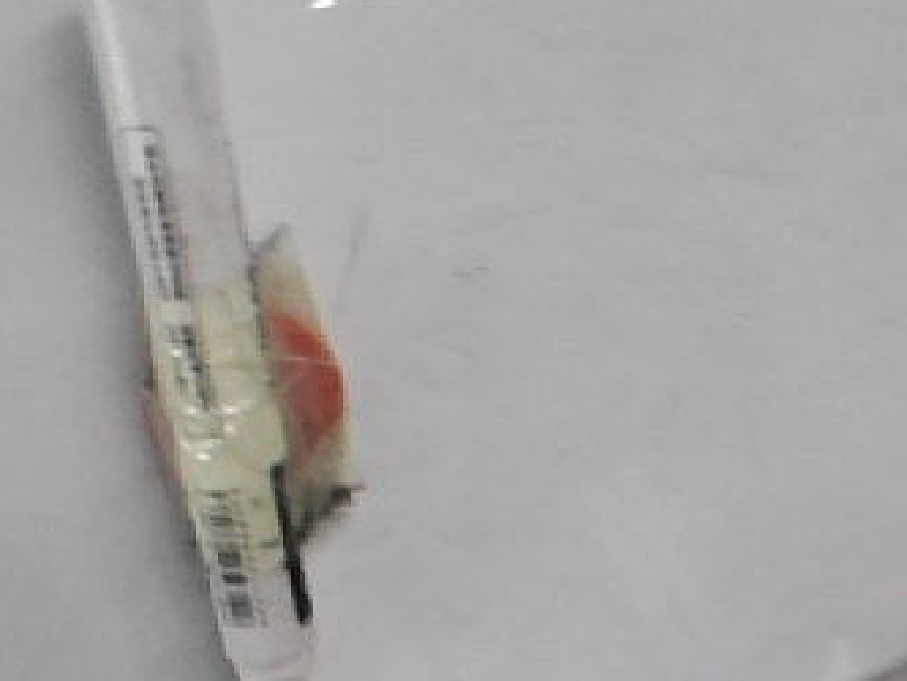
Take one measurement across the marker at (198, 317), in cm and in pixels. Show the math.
Actual span: about 1.5 cm
Endpoints: (149, 327), (253, 308)
Span in pixels = sqrt((253 - 149)^2 + (327 - 308)^2) = 106 px
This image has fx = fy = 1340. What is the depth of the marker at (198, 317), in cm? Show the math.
Depth = focal length * actual span / span in pixels = 1340 * 1.5 / 106 = 19.0 cm
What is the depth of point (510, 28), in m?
0.21
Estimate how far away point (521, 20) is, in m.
0.21
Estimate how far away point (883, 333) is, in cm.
25.9
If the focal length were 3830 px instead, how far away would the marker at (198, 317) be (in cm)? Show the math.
Depth = focal length * actual span / span in pixels = 3830 * 1.5 / 106 = 54.2 cm
